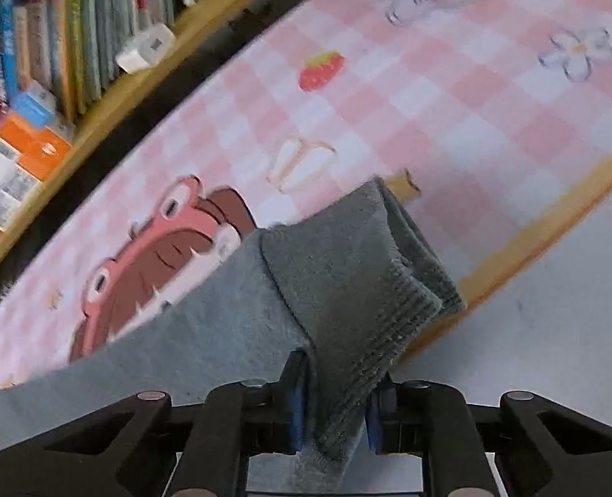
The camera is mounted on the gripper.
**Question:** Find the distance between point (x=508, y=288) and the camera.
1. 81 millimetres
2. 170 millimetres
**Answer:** 2. 170 millimetres

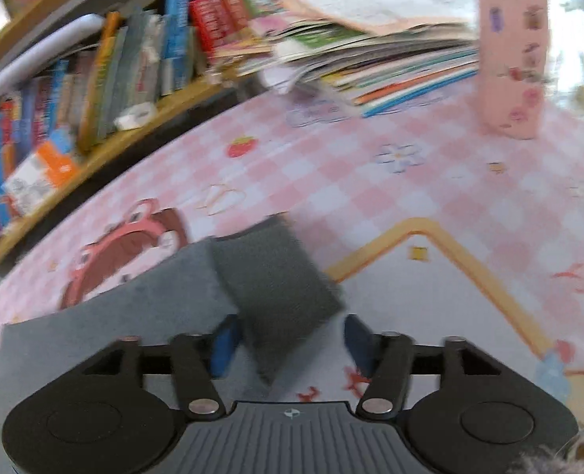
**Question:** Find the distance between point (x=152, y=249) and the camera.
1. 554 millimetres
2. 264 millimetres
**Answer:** 2. 264 millimetres

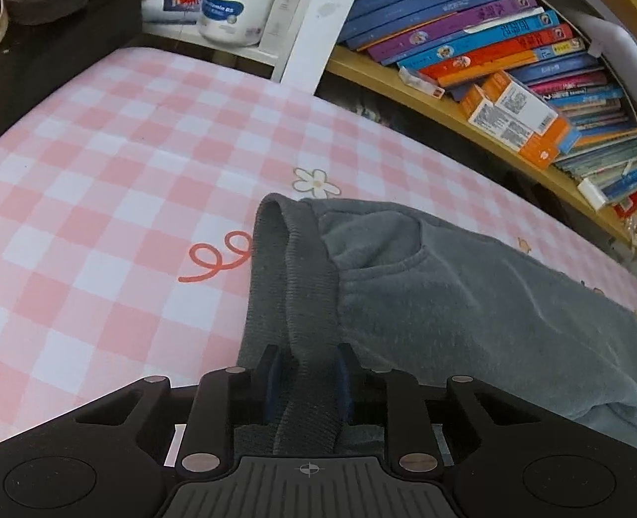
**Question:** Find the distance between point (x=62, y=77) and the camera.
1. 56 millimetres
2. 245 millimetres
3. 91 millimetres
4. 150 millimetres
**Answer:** 2. 245 millimetres

